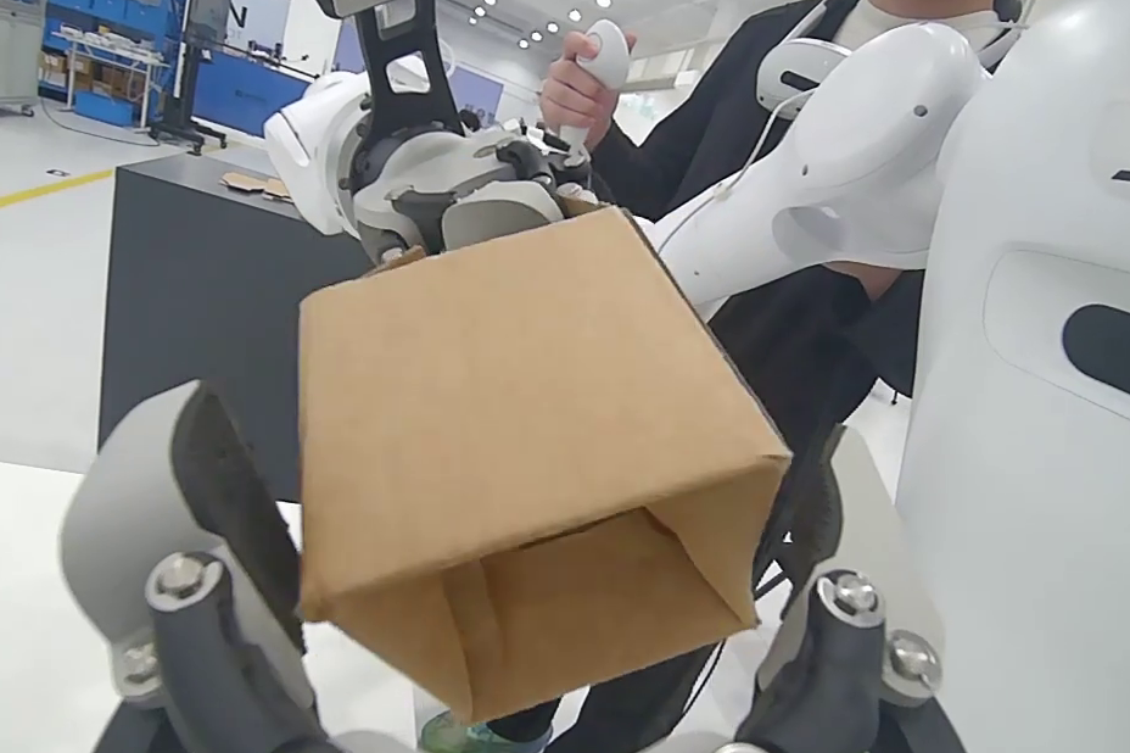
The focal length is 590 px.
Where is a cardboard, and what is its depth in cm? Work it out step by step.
Location: (543, 474)
Edges: (304, 536), (745, 388)
Apparent size = √((745 - 304)² + (536 - 388)²) = 465 px
Real size ≈ 7.2 cm
Depth = focal length × real size / apparent size = 590 × 7.2 / 465 = 9.1 cm
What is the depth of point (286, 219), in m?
1.01
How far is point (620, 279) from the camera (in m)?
0.11
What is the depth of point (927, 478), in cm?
24.6
